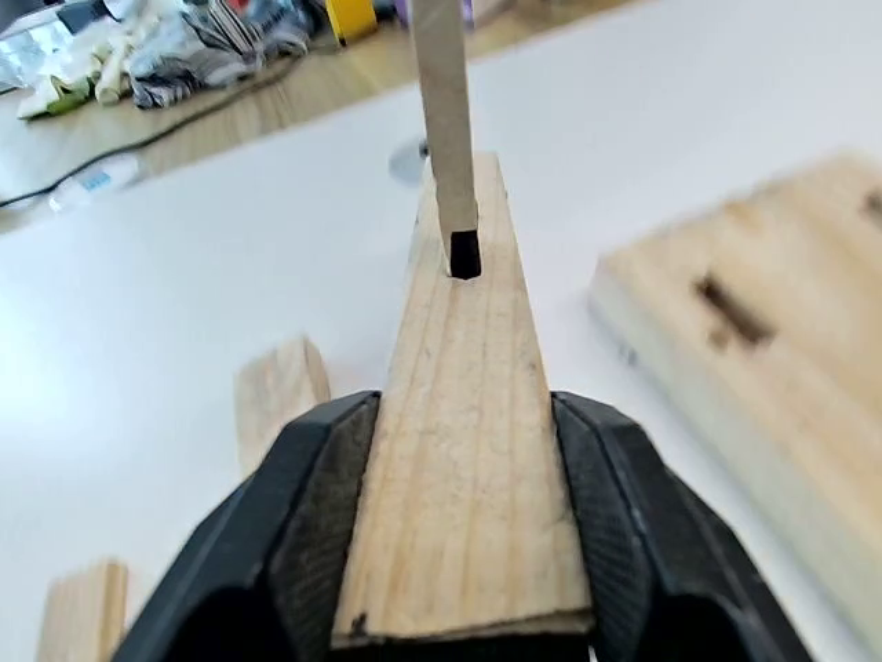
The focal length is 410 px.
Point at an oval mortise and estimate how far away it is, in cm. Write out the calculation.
Location: (746, 323)
Endpoints: (698, 281), (766, 341)
Span in the image = sqrt((766 - 698)**2 + (341 - 281)**2) = 91 px
True span ~ 3.1 cm
Depth = focal length * true span / span in the image = 410 * 3.1 / 91 = 14.0 cm
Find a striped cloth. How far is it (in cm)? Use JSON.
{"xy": [207, 47], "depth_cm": 51.5}
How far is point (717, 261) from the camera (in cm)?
16.2
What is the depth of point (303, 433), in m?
0.072
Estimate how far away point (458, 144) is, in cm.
9.5
